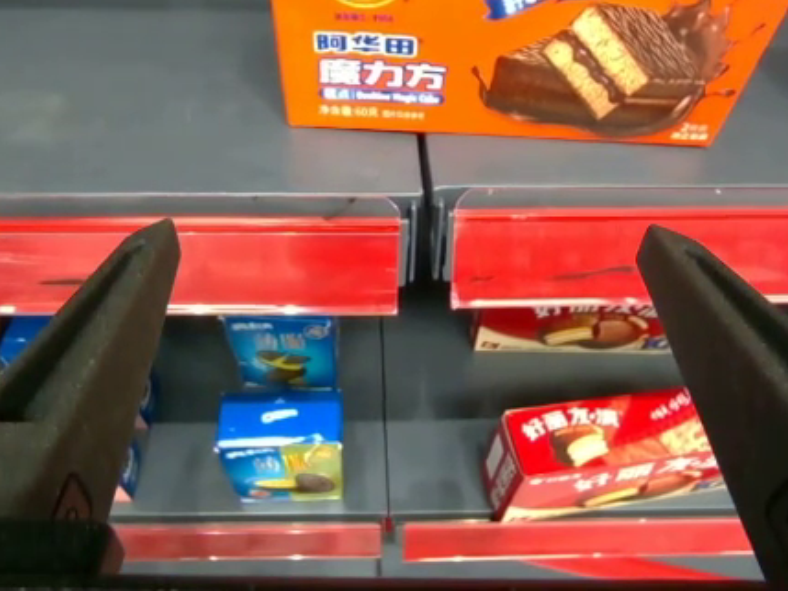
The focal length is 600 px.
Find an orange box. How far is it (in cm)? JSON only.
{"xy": [531, 32], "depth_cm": 20.9}
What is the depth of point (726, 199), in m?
0.228
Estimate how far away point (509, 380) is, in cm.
59.9
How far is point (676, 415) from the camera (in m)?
0.482
